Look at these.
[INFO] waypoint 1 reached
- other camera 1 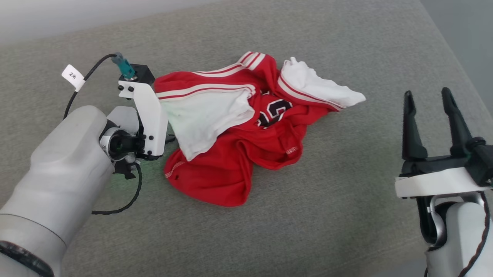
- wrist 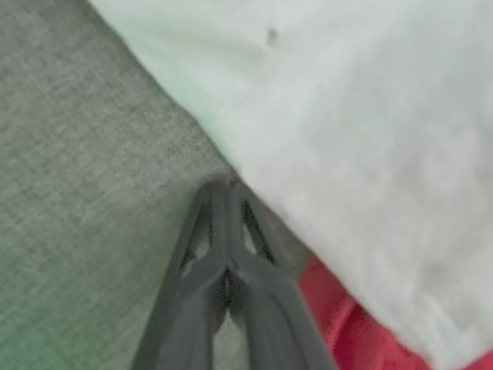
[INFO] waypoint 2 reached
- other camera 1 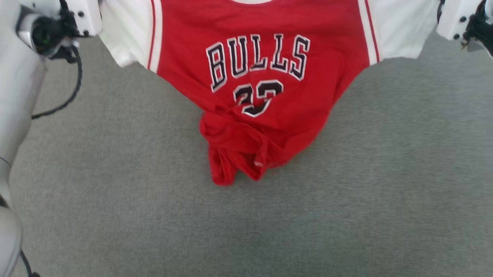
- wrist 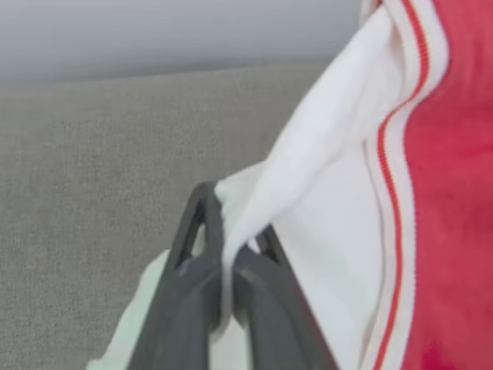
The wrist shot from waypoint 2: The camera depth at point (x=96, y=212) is 32.1 centimeters.
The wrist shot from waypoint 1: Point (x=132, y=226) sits 9.7 centimeters from the camera.
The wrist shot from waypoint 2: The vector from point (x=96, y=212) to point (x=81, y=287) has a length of 5.2 centimeters.
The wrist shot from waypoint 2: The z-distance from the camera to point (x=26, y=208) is 31.9 centimeters.
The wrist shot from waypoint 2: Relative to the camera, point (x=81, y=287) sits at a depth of 30.0 centimeters.
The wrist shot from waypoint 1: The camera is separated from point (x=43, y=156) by 8.7 centimeters.
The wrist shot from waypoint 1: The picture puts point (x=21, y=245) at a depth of 9.0 centimeters.
